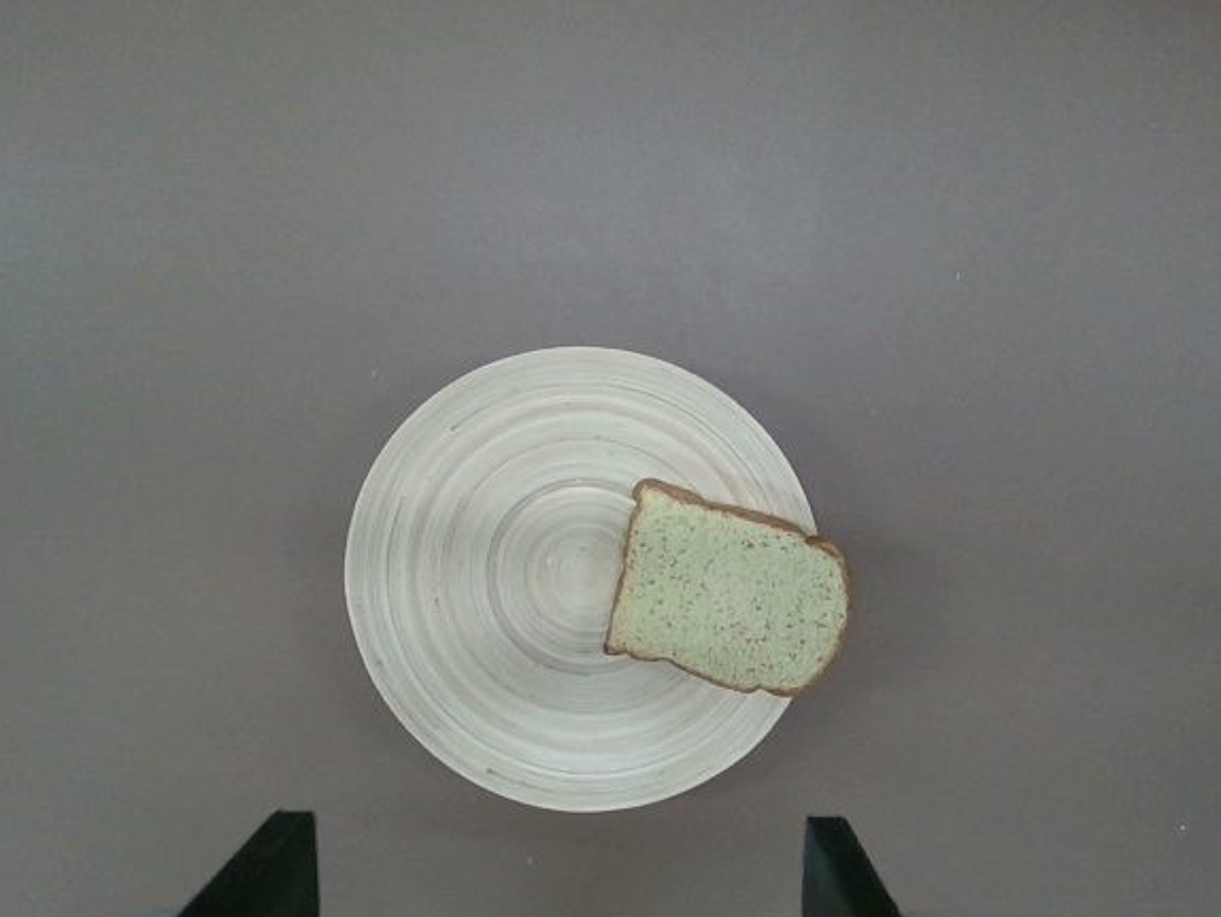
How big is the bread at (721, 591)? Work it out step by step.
Physical size ~ 13.9 cm
Opposite edges: (624, 564), (845, 627)
Size in the image = sqrt((845 - 624)**2 + (627 - 564)**2) = 230 px
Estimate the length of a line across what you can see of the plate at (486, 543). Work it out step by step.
Physical size ~ 30.1 cm
Opposite edges: (541, 805), (607, 350)
Size in the image = sqrt((607 - 541)**2 + (805 - 350)**2) = 460 px
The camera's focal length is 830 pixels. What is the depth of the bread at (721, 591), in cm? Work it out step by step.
Distance = focal length * physical size / size in the image = 830 * 13.9 / 230 = 50.2 cm
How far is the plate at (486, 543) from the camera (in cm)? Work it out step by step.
Distance = focal length * physical size / size in the image = 830 * 30.1 / 460 = 54.3 cm
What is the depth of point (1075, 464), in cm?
52.4
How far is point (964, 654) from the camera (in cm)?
55.1
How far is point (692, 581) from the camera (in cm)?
51.1
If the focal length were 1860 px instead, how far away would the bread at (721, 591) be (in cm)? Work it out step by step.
Distance = focal length * physical size / size in the image = 1860 * 13.9 / 230 = 112.4 cm
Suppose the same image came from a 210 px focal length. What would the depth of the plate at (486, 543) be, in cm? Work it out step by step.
Distance = focal length * physical size / size in the image = 210 * 30.1 / 460 = 13.7 cm
